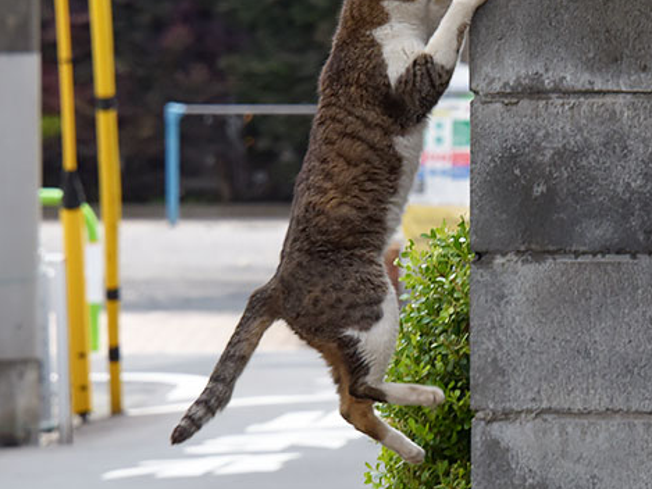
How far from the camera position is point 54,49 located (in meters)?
54.6

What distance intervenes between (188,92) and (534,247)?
4680 cm

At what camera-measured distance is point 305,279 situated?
833 cm

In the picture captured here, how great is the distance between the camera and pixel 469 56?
7839mm

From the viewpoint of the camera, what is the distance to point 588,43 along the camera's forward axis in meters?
7.63

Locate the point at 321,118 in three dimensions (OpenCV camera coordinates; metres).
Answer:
(-0.01, -0.28, 8.44)

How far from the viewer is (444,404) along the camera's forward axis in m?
8.59

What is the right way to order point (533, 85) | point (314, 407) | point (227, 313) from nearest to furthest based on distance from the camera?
point (533, 85) → point (314, 407) → point (227, 313)

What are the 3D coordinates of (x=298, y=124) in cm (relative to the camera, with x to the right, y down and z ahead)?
(-39, -171, 5321)

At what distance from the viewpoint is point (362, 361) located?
824 centimetres

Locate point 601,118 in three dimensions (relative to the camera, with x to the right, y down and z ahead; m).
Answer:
(0.56, -0.26, 7.66)

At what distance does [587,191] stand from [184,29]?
153 ft

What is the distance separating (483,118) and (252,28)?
4701 centimetres

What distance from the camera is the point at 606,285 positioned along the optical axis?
7.65 m

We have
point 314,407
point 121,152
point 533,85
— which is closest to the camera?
point 533,85

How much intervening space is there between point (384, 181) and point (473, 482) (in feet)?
2.81

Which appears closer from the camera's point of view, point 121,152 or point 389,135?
point 389,135

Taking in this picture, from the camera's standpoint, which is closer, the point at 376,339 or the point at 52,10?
the point at 376,339

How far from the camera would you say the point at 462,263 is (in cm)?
887

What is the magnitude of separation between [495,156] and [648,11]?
1.42 ft

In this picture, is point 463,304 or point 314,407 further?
point 314,407

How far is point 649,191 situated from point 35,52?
42.4ft

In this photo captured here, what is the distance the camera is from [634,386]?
7668mm
